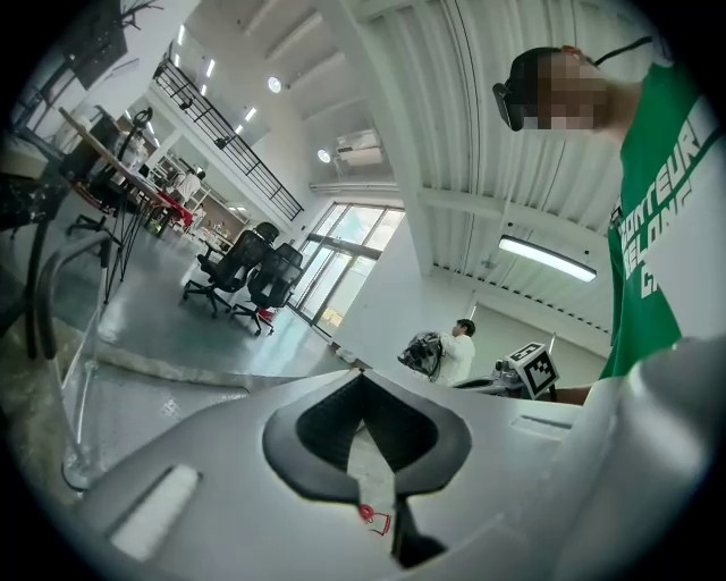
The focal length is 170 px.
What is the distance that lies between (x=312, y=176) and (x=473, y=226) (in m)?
6.891

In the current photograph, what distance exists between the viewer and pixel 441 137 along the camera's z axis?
1.256m

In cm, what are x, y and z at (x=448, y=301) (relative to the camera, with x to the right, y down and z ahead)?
(167.8, 29.0, 316.6)

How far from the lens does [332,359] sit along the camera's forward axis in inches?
113.80

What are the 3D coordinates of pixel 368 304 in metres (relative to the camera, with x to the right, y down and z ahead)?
(0.114, 0.408, 3.837)

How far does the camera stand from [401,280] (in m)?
3.754

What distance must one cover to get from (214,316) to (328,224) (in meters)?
5.456

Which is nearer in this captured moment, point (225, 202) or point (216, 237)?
point (216, 237)

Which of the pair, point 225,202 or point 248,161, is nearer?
point 248,161

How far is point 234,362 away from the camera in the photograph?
3.631ft

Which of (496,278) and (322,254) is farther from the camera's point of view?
(322,254)

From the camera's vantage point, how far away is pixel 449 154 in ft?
4.453

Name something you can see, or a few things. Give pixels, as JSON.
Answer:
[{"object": "cart", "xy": [160, 363]}]

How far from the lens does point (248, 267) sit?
176.0 cm

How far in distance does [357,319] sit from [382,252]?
1779 millimetres

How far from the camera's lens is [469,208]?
5.324ft

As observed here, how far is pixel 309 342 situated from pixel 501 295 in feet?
12.178

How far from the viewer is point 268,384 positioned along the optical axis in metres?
1.259
